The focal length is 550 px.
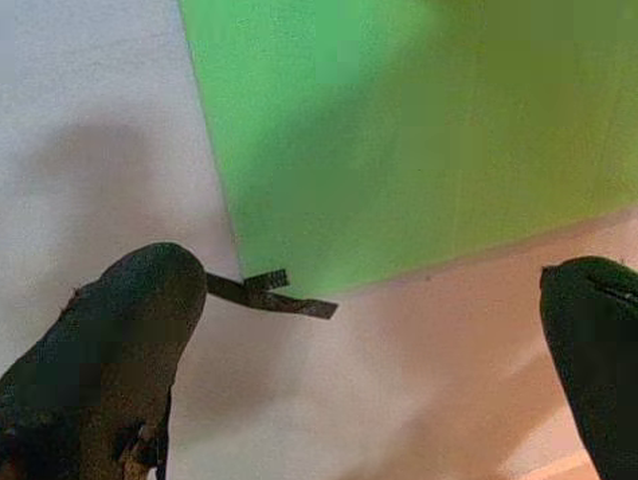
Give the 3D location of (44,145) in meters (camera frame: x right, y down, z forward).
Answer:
(-0.147, -0.051, 0.292)

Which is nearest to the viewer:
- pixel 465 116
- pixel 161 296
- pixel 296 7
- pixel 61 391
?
pixel 61 391

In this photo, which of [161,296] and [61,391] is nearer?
[61,391]

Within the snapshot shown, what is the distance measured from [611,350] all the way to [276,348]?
1.228 ft

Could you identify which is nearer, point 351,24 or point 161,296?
point 161,296

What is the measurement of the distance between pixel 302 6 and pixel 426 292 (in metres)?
0.255

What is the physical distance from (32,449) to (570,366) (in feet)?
0.244

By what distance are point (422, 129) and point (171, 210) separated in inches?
6.63

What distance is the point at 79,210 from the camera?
1.048 ft

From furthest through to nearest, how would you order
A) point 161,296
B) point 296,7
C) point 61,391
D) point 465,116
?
point 465,116 > point 296,7 > point 161,296 > point 61,391

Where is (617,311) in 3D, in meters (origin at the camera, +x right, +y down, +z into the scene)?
(0.043, 0.010, 0.078)

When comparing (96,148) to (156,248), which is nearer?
(156,248)

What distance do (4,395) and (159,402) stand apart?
2.4 cm

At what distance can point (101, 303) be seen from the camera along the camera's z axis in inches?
3.00

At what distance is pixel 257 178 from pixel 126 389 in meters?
0.279

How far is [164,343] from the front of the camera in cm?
8.3

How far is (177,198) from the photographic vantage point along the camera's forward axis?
1.097 ft

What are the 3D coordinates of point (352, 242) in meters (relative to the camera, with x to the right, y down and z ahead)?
(0.024, 0.002, 0.396)

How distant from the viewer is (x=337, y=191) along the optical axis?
36.6 cm

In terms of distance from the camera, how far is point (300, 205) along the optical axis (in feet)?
1.192

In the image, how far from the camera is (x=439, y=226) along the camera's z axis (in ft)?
1.353

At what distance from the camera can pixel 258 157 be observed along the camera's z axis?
33.4cm

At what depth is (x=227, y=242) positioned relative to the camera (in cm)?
36.4
